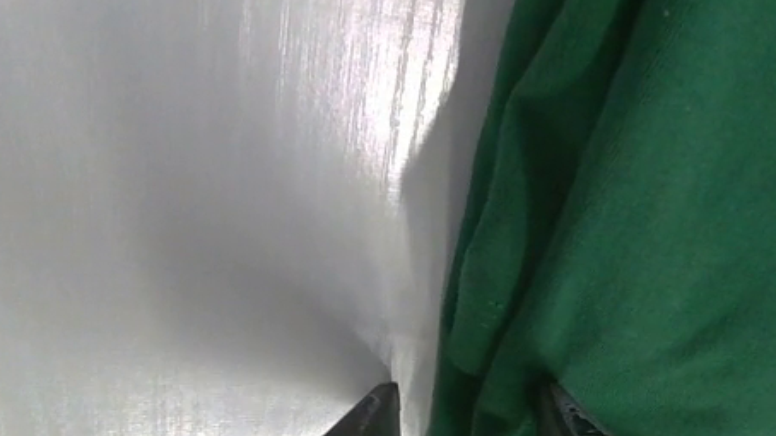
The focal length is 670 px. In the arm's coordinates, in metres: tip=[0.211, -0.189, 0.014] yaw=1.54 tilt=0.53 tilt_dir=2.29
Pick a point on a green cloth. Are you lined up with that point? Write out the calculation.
Green cloth: pixel (737, 228)
Where the gripper would land: (459, 392)
Error right in the image ≈ 0.060 m
Error up in the image ≈ 0.034 m
Image right, in the arm's axes = (cos(yaw), sin(yaw)) = (cos(1.54), sin(1.54)) = (0.031, 1.000)
Image up, in the arm's axes = (-sin(yaw), cos(yaw)) = (-1.000, 0.031)
Move = error right · image right + error up · image up = 0.060 · (0.031, 1.000) + 0.034 · (-1.000, 0.031) = (-0.032, 0.061) m
Target = tip + move = (0.211, -0.189) + (-0.032, 0.061) = (0.179, -0.128) m
Length of the move = √((-0.032)² + 0.061²) = 0.069 m
Lined up (within 0.02 m)? 0.069 ≥ 0.02, so no
